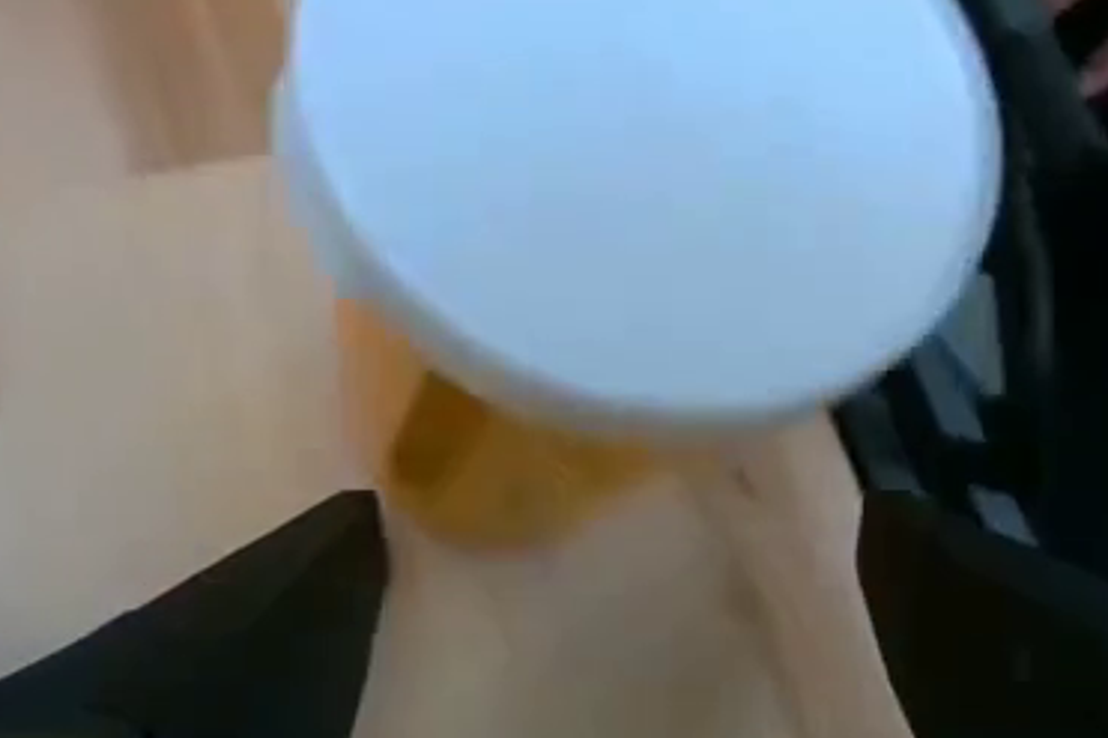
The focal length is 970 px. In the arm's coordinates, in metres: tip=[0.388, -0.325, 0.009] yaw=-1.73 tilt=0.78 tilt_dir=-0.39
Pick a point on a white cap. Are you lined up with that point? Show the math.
White cap: at (649, 121)
Going straight down, the gripper lands at: (611, 552)
Gap right in the picture ≈ -0.014 m (measured in the arm's xy plane; from this camera angle, the point appears right of the landing spot)
Gap up in the picture ≈ 0.014 m
Picture right, in the arm's axes = (cos(yaw), sin(yaw)) = (cos(-1.73), sin(-1.73)) = (-0.159, -0.987)
Picture up, in the arm's axes = (-sin(yaw), cos(yaw)) = (0.987, -0.159)
Move = gap right × picture right + gap up × picture up = -0.014 × (-0.159, -0.987) + 0.014 × (0.987, -0.159) = (0.016, 0.012) m
New position = tip + move = (0.388, -0.325) + (0.016, 0.012) = (0.404, -0.313) m
Distance to move = √(0.016² + 0.012²) = 0.02000 m
Lined up (within 0.02 m)? 0.02000 ≥ 0.02, so no
